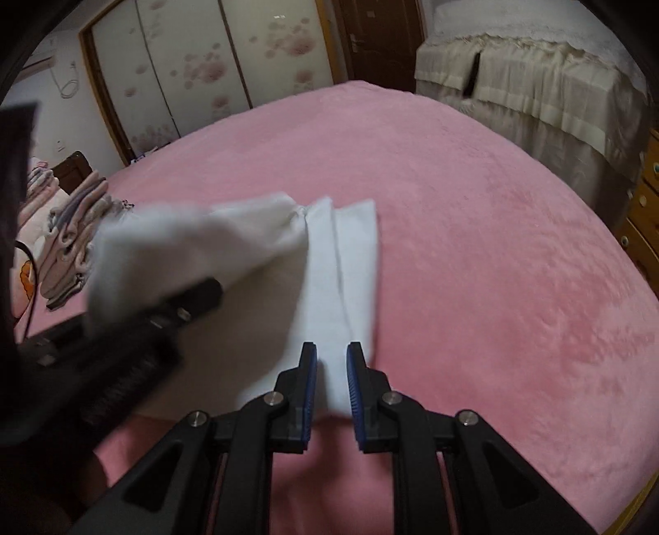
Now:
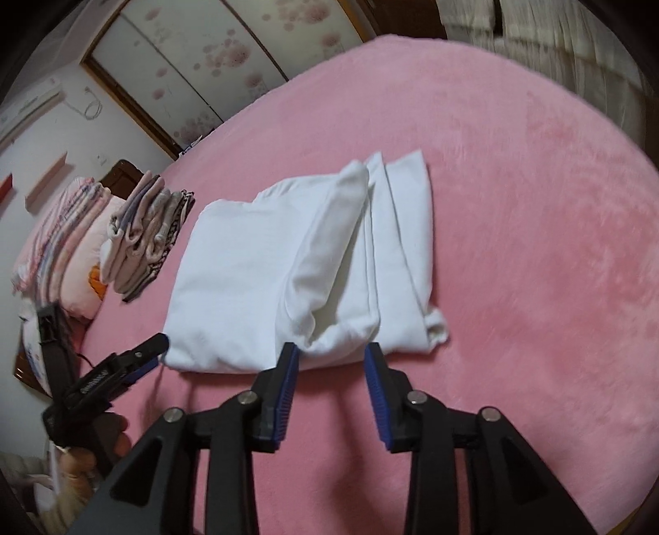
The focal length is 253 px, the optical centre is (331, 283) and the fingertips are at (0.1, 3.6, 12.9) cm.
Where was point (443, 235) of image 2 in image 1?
[388, 292]
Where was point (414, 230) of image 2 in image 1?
[358, 283]
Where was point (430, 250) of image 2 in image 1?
[374, 306]
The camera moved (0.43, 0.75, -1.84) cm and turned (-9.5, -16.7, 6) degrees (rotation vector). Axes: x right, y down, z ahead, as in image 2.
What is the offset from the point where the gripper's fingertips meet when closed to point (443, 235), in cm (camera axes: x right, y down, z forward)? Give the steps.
Same point in image 1: (388, 292)
Lens distortion: too large to triangulate
Depth by eye: about 16.8 cm
Right of the camera: about 8.1 cm
Down from the camera: about -3.5 cm
From the fingertips = (right, down, depth) - fingertips = (8.1, -3.5, 16.8) - (0.1, 3.6, 12.9) = (8.0, -7.1, 3.9) cm
Between the fingers? no
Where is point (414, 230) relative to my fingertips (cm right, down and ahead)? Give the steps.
Same point in image 1: (358, 283)
Lens distortion: too large to triangulate
Depth by eye: about 16.9 cm
Right of the camera: about 5.8 cm
Down from the camera: about -3.7 cm
From the fingertips = (right, down, depth) - fingertips = (5.8, -3.7, 16.9) - (0.1, 3.6, 12.9) = (5.7, -7.3, 4.0) cm
Between the fingers? no
